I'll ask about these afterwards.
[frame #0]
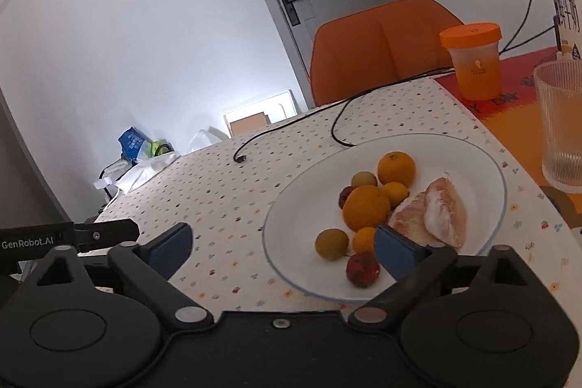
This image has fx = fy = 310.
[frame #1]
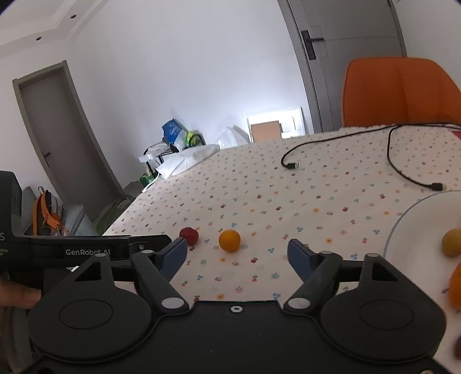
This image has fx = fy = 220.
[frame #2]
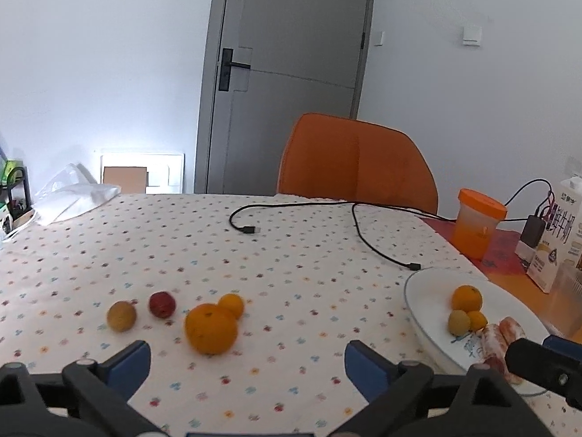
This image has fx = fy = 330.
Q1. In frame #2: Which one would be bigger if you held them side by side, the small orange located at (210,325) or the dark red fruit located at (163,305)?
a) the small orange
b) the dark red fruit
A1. a

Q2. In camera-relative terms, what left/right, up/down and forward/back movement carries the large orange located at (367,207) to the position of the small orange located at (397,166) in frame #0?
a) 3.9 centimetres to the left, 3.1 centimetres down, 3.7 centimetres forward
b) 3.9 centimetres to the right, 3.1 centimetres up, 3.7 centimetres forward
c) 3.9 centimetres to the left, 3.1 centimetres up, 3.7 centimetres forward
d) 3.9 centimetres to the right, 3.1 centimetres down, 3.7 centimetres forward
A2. b

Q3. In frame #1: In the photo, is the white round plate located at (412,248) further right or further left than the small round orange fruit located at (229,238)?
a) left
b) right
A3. b

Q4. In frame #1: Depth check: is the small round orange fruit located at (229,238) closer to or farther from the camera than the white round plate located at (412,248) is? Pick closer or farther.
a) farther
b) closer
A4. a

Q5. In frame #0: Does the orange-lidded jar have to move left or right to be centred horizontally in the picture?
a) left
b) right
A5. a

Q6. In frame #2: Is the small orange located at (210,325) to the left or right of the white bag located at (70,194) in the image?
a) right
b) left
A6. a

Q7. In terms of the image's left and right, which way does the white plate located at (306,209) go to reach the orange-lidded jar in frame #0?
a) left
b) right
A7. b

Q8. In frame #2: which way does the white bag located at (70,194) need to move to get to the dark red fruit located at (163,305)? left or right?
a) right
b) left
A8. a

